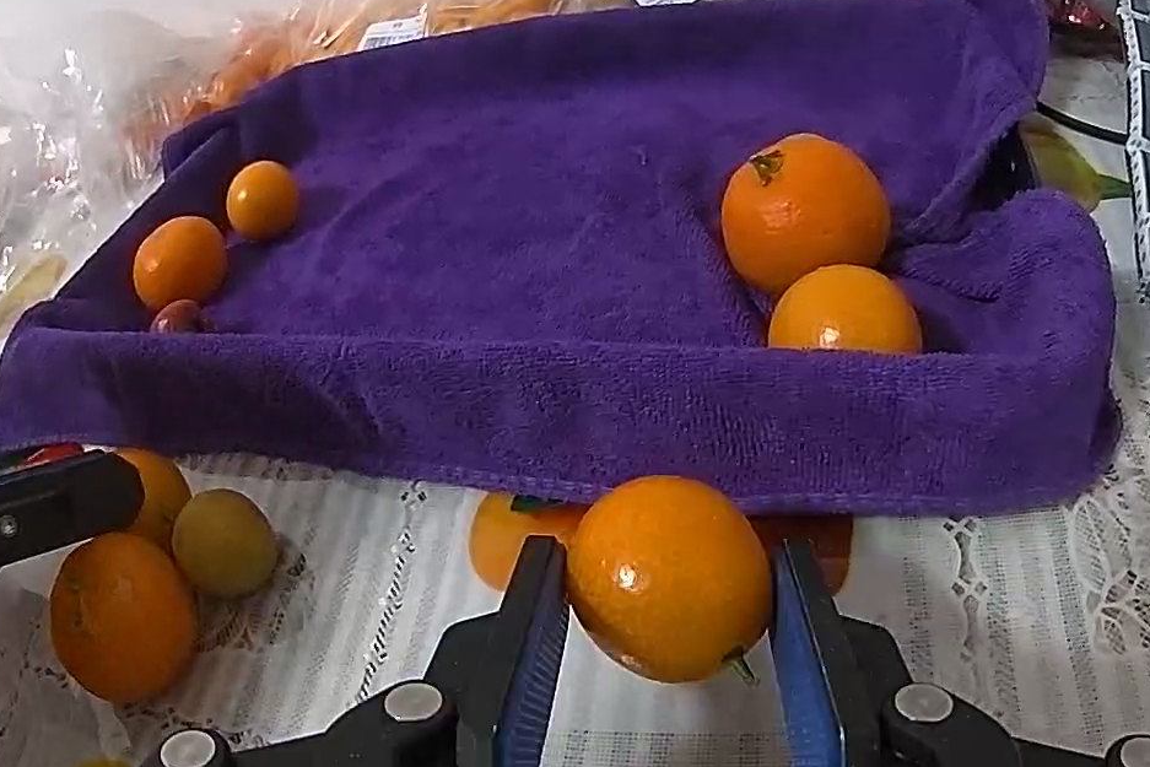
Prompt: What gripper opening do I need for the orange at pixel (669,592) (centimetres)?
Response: Just about 2.9 cm.

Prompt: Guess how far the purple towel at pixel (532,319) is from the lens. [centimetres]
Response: That's 20.8 cm.

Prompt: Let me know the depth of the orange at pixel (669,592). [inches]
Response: Close to 4.0 in.

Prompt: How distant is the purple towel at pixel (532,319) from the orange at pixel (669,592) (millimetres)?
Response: Approximately 120 mm.

